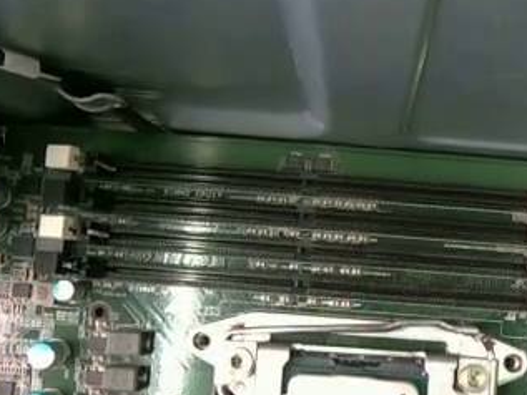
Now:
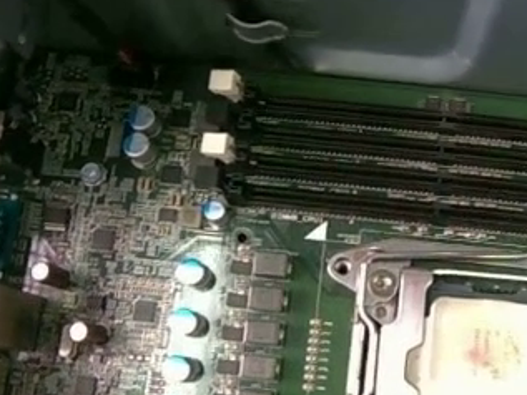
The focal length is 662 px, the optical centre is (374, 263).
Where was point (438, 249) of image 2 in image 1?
[298, 323]
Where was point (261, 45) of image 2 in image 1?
[103, 111]
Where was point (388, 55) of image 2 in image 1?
[243, 112]
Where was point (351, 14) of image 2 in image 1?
[186, 84]
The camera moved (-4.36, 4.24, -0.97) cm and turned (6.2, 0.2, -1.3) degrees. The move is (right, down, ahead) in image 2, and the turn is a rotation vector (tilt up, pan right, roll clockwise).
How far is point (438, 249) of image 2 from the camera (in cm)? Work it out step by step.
In image 1: (298, 323)
Lens distortion: small
With the camera's turn undone = (298, 323) rotated by (-6.2, -0.2, 1.3) degrees = (292, 394)
Parallax in x = 292 - 438 = -146 px
Pixels from centre = 292 - 374 = -82 px
Depth = (focal length * move right - pixels from centre * move ahead) / parallax = (662 * (-4.36) - (-82) * (-0.97)) / (-146) = (-2886.32 - 79.54) / (-146) = -2965.86 / (-146) = 20.3 cm
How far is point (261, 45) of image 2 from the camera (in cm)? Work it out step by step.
In image 1: (103, 111)
Lens distortion: small
With the camera's turn undone = (103, 111) rotated by (-6.2, -0.2, 1.3) degrees = (108, 179)
Parallax in x = 108 - 261 = -153 px
Pixels from centre = 108 - 374 = -266 px
Depth = (focal length * move right - pixels from centre * move ahead) / parallax = (662 * (-4.36) - (-266) * (-0.97)) / (-153) = (-2886.32 - 258.02) / (-153) = -3144.34 / (-153) = 20.6 cm
